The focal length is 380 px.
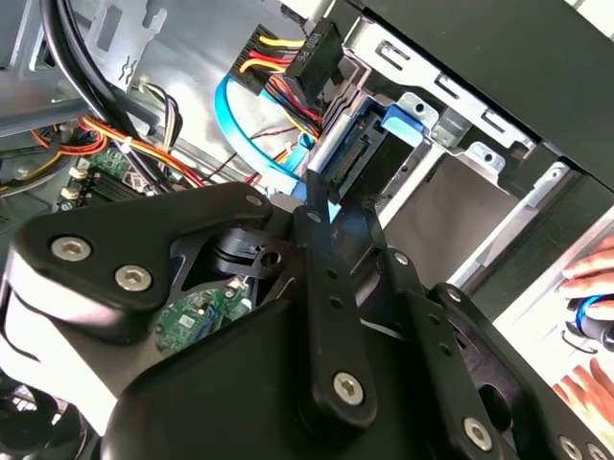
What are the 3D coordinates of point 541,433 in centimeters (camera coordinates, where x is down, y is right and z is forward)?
(4.3, 4.9, 7.8)

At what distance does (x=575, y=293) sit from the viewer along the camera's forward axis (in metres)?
0.338

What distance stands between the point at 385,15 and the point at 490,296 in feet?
0.392

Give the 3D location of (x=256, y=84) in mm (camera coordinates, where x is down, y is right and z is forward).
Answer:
(-59, -20, 156)

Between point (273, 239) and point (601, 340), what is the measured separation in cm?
36.3

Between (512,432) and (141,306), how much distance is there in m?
0.084

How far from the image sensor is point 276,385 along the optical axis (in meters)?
0.067

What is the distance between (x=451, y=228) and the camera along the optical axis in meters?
0.231

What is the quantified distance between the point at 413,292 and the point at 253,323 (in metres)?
0.051

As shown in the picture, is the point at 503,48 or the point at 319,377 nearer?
the point at 319,377

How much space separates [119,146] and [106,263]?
0.169m

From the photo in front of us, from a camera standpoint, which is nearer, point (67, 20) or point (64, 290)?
point (64, 290)

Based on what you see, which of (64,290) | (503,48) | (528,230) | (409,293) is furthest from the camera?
(528,230)

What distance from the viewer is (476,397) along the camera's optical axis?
0.245 feet

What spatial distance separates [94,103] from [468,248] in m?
0.206

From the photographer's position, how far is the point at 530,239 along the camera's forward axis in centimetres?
15.2

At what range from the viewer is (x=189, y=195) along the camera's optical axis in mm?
97

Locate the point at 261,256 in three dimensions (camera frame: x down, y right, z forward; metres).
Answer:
(0.008, -0.013, 0.111)

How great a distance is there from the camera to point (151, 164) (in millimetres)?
240

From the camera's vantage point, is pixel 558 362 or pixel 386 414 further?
pixel 558 362

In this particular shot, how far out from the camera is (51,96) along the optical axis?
0.760 feet

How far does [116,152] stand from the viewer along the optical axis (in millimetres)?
303

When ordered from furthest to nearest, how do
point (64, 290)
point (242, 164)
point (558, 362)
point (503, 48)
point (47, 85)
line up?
point (558, 362) → point (242, 164) → point (47, 85) → point (503, 48) → point (64, 290)
